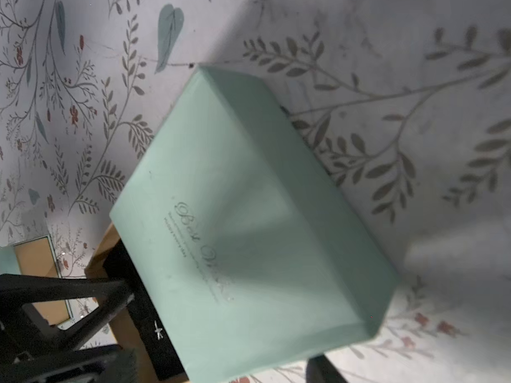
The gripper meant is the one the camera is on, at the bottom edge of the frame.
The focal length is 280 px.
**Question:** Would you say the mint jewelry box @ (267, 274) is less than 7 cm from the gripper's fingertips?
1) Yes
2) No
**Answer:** 1

